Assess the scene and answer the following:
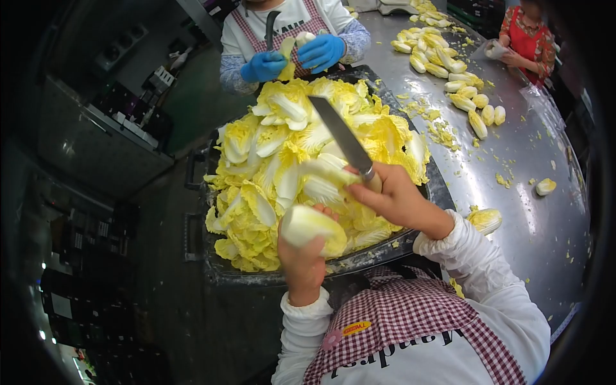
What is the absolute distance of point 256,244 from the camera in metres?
0.45

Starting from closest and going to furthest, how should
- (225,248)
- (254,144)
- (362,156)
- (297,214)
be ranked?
(362,156), (297,214), (254,144), (225,248)

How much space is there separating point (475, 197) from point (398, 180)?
437 mm

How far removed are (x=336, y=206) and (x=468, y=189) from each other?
0.43 m

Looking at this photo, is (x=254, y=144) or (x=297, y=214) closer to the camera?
(x=297, y=214)

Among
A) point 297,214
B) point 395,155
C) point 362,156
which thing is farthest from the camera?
point 395,155

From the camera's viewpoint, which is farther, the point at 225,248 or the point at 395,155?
the point at 225,248

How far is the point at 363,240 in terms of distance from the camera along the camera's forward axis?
372mm

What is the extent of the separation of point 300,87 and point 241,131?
21.1 centimetres

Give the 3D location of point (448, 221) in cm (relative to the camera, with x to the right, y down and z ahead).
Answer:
(20.1, 4.4, 21.0)

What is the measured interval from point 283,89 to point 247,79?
0.357 feet

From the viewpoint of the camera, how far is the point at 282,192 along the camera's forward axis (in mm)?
433

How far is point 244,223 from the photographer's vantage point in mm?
453

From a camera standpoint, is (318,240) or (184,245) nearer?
(318,240)

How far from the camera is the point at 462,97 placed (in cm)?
44.9

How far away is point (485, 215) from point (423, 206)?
337 mm

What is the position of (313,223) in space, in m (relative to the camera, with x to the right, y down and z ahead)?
(0.018, 0.045, 0.255)

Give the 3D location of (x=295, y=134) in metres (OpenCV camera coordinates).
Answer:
(-0.009, -0.120, 0.421)

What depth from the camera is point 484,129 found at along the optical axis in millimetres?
402

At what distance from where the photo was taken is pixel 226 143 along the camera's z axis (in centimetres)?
49.3

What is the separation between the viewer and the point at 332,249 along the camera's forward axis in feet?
0.89

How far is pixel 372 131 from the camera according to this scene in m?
0.36

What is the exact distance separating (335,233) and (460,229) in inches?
7.34
